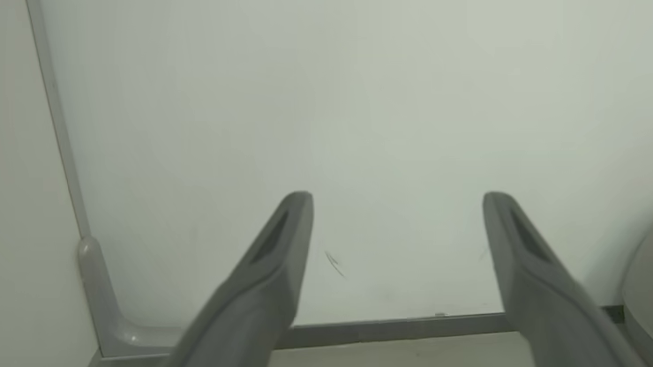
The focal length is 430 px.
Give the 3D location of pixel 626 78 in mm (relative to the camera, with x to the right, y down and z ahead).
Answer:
(443, -155, 566)

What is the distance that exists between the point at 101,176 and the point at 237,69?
9.30 inches

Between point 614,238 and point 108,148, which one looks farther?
point 614,238

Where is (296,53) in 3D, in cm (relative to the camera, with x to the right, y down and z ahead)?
(-3.8, -16.6, 55.6)

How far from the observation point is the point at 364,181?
64.7cm

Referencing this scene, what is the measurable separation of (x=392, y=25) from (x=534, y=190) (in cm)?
35.4

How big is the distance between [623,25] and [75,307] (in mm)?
837

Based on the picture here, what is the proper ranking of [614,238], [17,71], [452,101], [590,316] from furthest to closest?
[614,238] → [452,101] → [17,71] → [590,316]

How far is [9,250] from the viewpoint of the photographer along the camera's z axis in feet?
1.652

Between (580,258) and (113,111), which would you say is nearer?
(113,111)

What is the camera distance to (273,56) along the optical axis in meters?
0.557

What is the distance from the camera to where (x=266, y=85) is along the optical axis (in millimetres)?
575

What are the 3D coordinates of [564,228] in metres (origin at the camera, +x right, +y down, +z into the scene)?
(0.407, 0.080, 0.697)

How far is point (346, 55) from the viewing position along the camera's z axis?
557 mm

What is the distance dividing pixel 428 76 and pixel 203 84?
29.2 centimetres

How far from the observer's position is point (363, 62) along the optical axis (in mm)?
560

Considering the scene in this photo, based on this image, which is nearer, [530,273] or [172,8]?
[530,273]

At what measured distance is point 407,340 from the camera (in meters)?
0.791

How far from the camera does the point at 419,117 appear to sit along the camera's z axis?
0.599 meters

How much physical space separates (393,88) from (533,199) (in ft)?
0.999

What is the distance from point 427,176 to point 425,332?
315 millimetres

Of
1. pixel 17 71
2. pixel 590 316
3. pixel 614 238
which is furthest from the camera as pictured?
pixel 614 238

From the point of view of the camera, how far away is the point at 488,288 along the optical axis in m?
0.758
